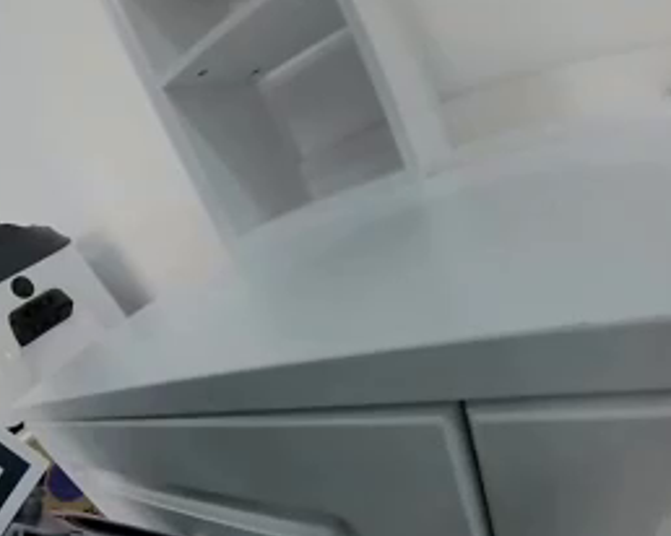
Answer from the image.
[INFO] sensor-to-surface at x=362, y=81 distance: 647 millimetres
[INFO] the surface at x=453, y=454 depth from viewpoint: 86 millimetres
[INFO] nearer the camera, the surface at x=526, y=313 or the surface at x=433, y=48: the surface at x=526, y=313
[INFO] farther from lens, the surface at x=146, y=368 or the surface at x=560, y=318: the surface at x=146, y=368
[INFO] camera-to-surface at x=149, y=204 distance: 936 millimetres
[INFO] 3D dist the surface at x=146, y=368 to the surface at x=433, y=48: 604 millimetres
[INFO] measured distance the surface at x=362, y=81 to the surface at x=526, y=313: 648 millimetres
